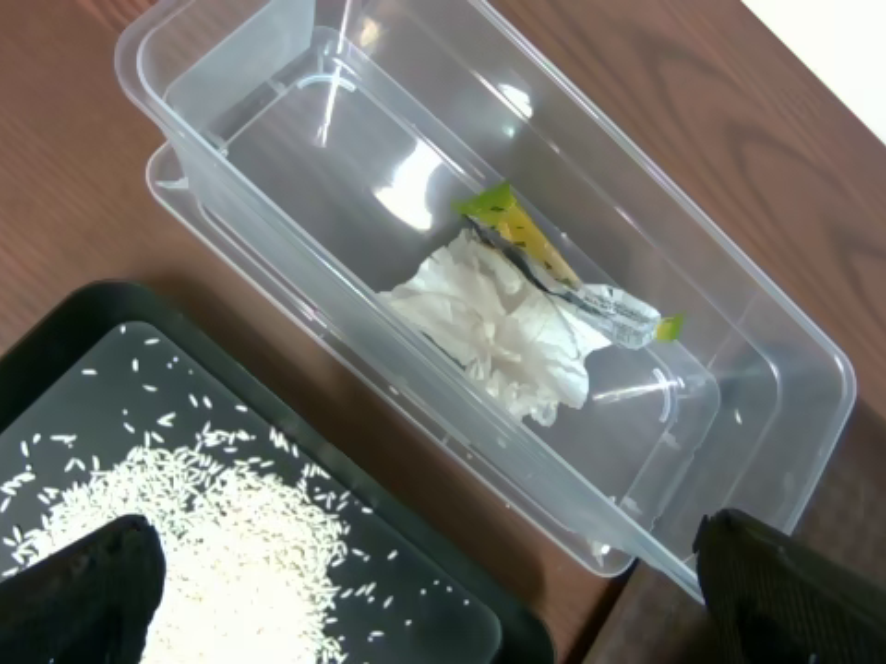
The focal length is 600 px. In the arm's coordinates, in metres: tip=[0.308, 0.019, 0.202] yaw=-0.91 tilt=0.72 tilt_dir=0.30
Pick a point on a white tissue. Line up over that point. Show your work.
White tissue: at (517, 338)
Spot straight below the gripper: (292, 485)
Offset right in the image ~ 0.102 m
Offset up in the image ~ 0.073 m
Image right, in the arm's axes = (cos(yaw), sin(yaw)) = (cos(-0.91), sin(-0.91)) = (0.614, -0.790)
Image up, in the arm's axes = (-sin(yaw), cos(yaw)) = (0.790, 0.614)
Move = offset right * image right + offset up * image up = 0.102 * (0.614, -0.790) + 0.073 * (0.790, 0.614) = (0.120, -0.036) m
Goal = tip + move = (0.308, 0.019) + (0.120, -0.036) = (0.428, -0.017) m
Length of the move = sqrt(0.120**2 + (-0.036)**2) = 0.125 m
Lined up already (within 0.02 m)? 0.125 >= 0.02, so no
